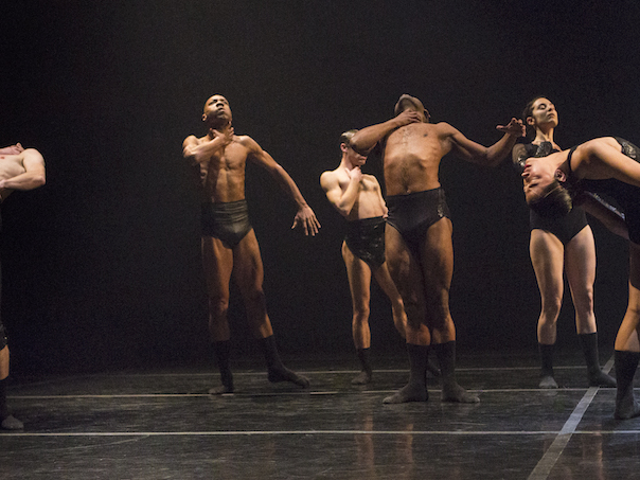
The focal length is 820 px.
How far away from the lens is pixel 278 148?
7.47m

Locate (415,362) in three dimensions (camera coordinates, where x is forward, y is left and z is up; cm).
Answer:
(425, -50, -64)

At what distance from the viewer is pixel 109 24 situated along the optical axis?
744 centimetres

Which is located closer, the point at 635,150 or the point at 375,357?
the point at 635,150

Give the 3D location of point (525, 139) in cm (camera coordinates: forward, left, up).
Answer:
(539, -135, 66)

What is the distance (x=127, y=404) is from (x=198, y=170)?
1.48m

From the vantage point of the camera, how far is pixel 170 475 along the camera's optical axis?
9.22ft

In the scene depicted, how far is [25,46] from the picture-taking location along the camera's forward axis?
24.1ft

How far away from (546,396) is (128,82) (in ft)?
16.3

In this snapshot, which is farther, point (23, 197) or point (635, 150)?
point (23, 197)

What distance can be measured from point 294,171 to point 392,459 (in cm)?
482

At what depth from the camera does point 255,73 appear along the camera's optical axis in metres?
7.43

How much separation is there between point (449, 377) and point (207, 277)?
1727 mm

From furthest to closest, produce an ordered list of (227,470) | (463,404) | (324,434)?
(463,404) → (324,434) → (227,470)

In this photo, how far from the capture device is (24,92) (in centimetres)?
740

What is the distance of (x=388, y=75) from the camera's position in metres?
7.19

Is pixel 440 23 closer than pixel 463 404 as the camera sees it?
No

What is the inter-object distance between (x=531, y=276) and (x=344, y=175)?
248cm

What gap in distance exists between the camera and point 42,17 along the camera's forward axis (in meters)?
7.34

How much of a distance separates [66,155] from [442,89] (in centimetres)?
346

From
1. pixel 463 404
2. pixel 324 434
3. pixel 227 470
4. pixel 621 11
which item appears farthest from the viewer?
pixel 621 11

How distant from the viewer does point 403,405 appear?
13.6 ft

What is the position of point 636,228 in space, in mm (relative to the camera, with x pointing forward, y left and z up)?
(3176, -1234, 45)
